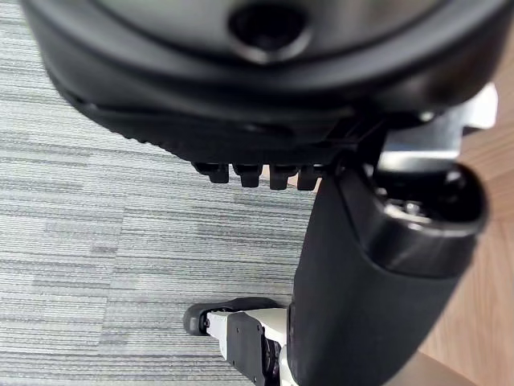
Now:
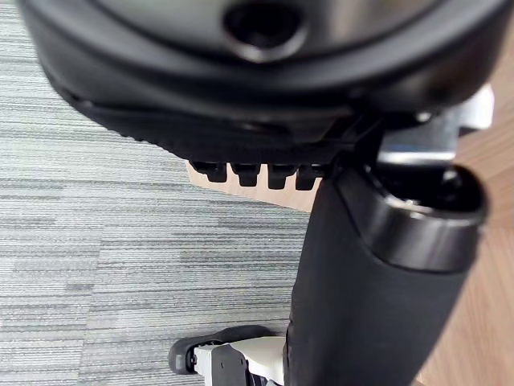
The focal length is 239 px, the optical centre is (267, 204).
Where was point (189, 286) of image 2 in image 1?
[204, 257]
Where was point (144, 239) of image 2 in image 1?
[164, 209]
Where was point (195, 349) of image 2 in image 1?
[208, 314]
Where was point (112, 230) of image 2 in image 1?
[135, 199]
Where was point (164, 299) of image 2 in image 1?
[181, 267]
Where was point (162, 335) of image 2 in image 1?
[178, 299]
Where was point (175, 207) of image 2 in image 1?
[194, 181]
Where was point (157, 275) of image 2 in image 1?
[175, 244]
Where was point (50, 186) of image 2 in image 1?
[77, 153]
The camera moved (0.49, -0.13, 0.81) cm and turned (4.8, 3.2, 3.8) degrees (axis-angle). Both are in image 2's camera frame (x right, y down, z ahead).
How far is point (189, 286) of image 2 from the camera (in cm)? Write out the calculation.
In image 1: (204, 257)
Lens distortion: small
With the camera's turn undone = (204, 257) rotated by (-4.8, -3.2, -3.8) degrees = (192, 284)
Disparity in x = 192 - 189 = 3 px, too small to triangulate
Estimated depth ≈ 48.3 cm
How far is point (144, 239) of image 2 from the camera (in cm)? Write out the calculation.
In image 1: (164, 209)
Lens distortion: small
With the camera's turn undone = (164, 209) rotated by (-4.8, -3.2, -3.8) degrees = (148, 237)
Disparity in x = 148 - 144 = 4 px, too small to triangulate
Estimated depth ≈ 49.6 cm
